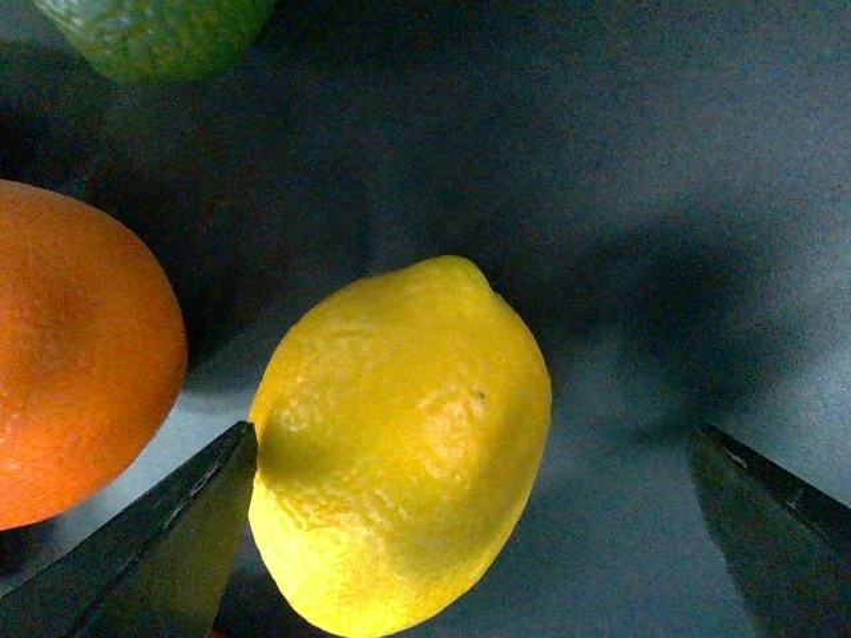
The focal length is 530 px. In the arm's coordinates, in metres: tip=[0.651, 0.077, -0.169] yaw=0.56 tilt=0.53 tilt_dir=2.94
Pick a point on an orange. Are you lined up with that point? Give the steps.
Orange: at (68, 360)
Going straight down, the gripper lands at: (467, 444)
Gap right in the image ≈ -0.091 m
Gap up in the image ≈ 0.010 m
Image right, in the arm's axes = (cos(yaw), sin(yaw)) = (cos(0.56), sin(0.56)) = (0.847, 0.531)
Image up, in the arm's axes = (-sin(yaw), cos(yaw)) = (-0.531, 0.847)
Move = gap right × image right + gap up × image up = -0.091 × (0.847, 0.531) + 0.010 × (-0.531, 0.847) = (-0.082, -0.040) m
New position = tip + move = (0.651, 0.077) + (-0.082, -0.040) = (0.569, 0.037) m
Length of the move = √((-0.082)² + (-0.040)²) = 0.091 m
Lined up (within 0.02 m)? 0.091 ≥ 0.02, so no
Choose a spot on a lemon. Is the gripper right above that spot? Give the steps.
Lemon: at (398, 445)
Going straight down, the gripper lands at: (467, 444)
Gap right in the image ≈ -0.009 m
Gap up in the image ≈ 0.003 m
Image right, in the arm's axes = (cos(yaw), sin(yaw)) = (cos(0.56), sin(0.56)) = (0.847, 0.531)
Image up, in the arm's axes = (-sin(yaw), cos(yaw)) = (-0.531, 0.847)
Move = gap right × image right + gap up × image up = -0.009 × (0.847, 0.531) + 0.003 × (-0.531, 0.847) = (-0.009, -0.002) m
New position = tip + move = (0.651, 0.077) + (-0.009, -0.002) = (0.642, 0.075) m
Length of the move = √((-0.009)² + (-0.002)²) = 0.009 m
Lined up (within 0.02 m)? 0.009 < 0.02, so yes
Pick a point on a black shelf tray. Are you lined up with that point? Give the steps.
Black shelf tray: at (637, 201)
Going straight down, the gripper lands at: (467, 444)
Gap right in the image ≈ 0.025 m
Gap up in the image ≈ 0.048 m
Image right, in the arm's axes = (cos(yaw), sin(yaw)) = (cos(0.56), sin(0.56)) = (0.847, 0.531)
Image up, in the arm's axes = (-sin(yaw), cos(yaw)) = (-0.531, 0.847)
Move = gap right × image right + gap up × image up = 0.025 × (0.847, 0.531) + 0.048 × (-0.531, 0.847) = (-0.004, 0.054) m
New position = tip + move = (0.651, 0.077) + (-0.004, 0.054) = (0.647, 0.131) m
Length of the move = √((-0.004)² + 0.054²) = 0.054 m
Lined up (within 0.02 m)? 0.054 ≥ 0.02, so no
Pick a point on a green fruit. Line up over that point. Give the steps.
Green fruit: at (148, 32)
Going straight down, the gripper lands at: (467, 444)
Gap right in the image ≈ -0.070 m
Gap up in the image ≈ 0.080 m
Image right, in the arm's axes = (cos(yaw), sin(yaw)) = (cos(0.56), sin(0.56)) = (0.847, 0.531)
Image up, in the arm's axes = (-sin(yaw), cos(yaw)) = (-0.531, 0.847)
Move = gap right × image right + gap up × image up = -0.070 × (0.847, 0.531) + 0.080 × (-0.531, 0.847) = (-0.102, 0.031) m
New position = tip + move = (0.651, 0.077) + (-0.102, 0.031) = (0.549, 0.108) m
Length of the move = √((-0.102)² + 0.031²) = 0.107 m
Lined up already (within 0.02 m)? 0.107 ≥ 0.02, so no
